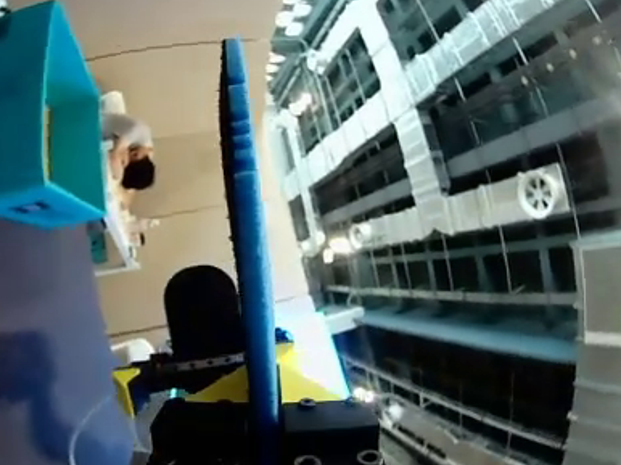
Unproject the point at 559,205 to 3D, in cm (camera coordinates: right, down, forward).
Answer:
(294.0, -31.9, 321.1)

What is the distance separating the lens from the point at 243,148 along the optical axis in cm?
7.4

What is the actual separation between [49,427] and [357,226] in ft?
21.203

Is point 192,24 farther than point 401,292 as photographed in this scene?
No

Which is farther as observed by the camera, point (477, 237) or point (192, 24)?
point (477, 237)

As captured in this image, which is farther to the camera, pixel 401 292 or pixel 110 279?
pixel 401 292

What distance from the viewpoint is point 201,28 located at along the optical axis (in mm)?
1924

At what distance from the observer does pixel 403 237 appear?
18.146 ft

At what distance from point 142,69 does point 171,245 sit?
4.368 feet

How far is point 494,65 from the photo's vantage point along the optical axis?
145.70 inches

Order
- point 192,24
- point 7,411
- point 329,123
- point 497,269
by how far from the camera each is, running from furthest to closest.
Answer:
point 329,123 → point 497,269 → point 192,24 → point 7,411

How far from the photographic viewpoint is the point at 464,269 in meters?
5.292

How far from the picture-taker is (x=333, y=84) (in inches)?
252.01

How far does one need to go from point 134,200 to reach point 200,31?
1.336 metres

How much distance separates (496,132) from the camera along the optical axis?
13.972 feet

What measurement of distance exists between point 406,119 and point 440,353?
4.132m

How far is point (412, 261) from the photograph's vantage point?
620.7 cm

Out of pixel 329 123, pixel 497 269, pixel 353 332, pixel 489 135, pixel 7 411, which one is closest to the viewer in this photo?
pixel 7 411

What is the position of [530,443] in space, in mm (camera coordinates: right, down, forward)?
(3784, 3423, 3967)

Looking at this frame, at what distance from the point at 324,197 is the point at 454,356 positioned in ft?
14.291

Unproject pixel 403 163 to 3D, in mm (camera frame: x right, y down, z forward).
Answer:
(1621, -1191, 5693)

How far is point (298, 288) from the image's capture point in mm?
2567

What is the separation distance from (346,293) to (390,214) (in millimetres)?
2516
